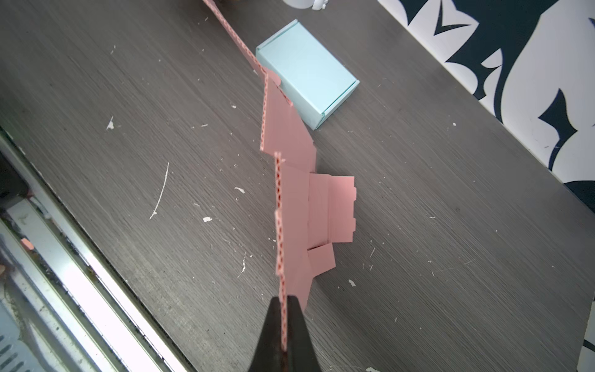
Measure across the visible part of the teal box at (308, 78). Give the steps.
True size ≈ 15.6 cm
Edge pixels: (268, 38), (337, 107)
Apparent size = √((337 - 268)² + (107 - 38)²) = 98 px
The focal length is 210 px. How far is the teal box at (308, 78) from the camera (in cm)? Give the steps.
Depth = focal length × true size / apparent size = 210 × 15.6 / 98 = 33.4 cm
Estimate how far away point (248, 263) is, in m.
0.289
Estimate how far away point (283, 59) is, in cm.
33.9
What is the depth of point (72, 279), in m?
0.246
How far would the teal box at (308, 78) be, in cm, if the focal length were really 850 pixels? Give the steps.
Depth = focal length × true size / apparent size = 850 × 15.6 / 98 = 135.3 cm
